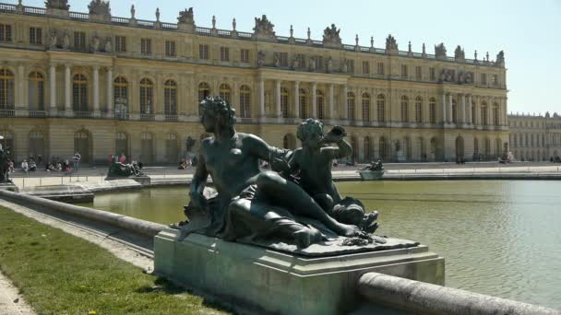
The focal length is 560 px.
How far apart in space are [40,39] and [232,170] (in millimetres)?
48108

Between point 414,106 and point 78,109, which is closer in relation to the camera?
point 78,109

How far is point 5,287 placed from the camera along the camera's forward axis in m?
6.12

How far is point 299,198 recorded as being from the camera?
498 cm

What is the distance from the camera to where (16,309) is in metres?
5.22

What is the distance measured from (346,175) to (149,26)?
29851 mm

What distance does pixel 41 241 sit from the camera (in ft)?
29.8

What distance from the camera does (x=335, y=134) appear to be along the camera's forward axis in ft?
16.8

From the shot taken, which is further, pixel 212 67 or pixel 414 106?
pixel 414 106

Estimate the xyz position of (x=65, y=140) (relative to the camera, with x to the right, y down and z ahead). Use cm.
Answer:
(-1834, -146, 4766)

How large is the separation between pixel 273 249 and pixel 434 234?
20.3 ft

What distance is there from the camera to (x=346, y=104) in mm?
63438

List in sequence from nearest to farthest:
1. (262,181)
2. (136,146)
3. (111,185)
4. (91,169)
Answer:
(262,181) < (111,185) < (91,169) < (136,146)

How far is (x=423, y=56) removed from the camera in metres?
70.3

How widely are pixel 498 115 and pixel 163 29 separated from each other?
4774cm

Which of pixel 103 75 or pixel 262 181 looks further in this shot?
pixel 103 75

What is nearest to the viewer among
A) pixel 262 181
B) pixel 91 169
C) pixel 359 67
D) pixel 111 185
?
pixel 262 181

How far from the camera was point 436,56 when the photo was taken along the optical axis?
7181 centimetres

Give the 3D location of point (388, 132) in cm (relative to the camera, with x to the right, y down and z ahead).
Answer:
(1306, -306, 6719)

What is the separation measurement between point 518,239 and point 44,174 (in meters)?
33.6

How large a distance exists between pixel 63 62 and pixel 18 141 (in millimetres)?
7665

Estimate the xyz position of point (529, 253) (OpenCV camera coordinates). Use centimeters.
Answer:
(365, 141, 818)

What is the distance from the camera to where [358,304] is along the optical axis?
13.5ft
